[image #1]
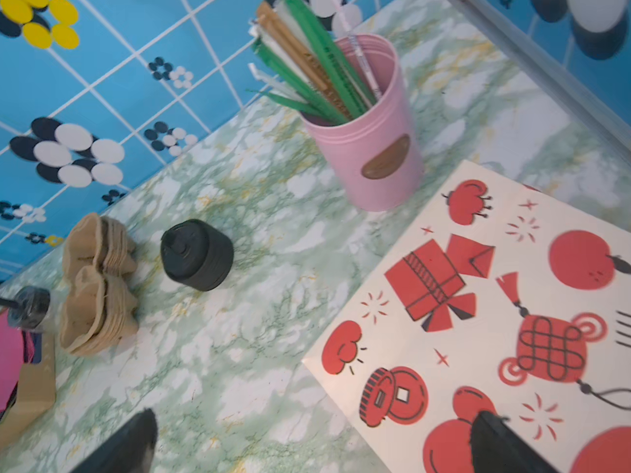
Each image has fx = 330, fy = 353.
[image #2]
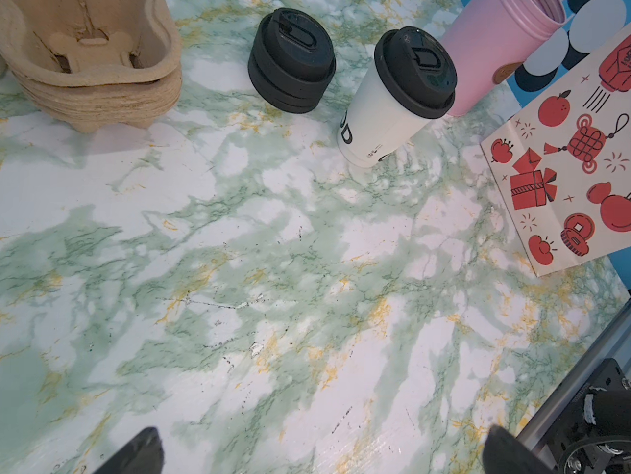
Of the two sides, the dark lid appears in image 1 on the left.
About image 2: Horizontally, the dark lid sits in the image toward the right.
